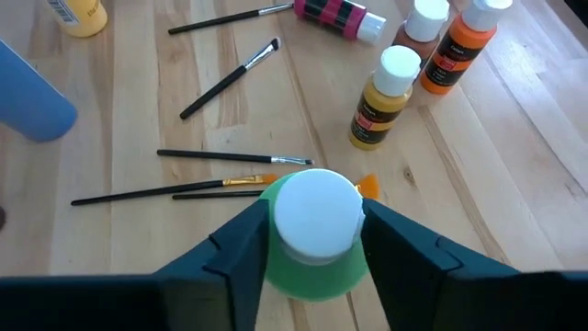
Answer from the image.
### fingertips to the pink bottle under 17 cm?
No.

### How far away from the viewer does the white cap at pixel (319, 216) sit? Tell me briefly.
Roughly 9.7 cm.

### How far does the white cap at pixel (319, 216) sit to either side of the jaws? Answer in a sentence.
My estimate is 0.2 cm left.

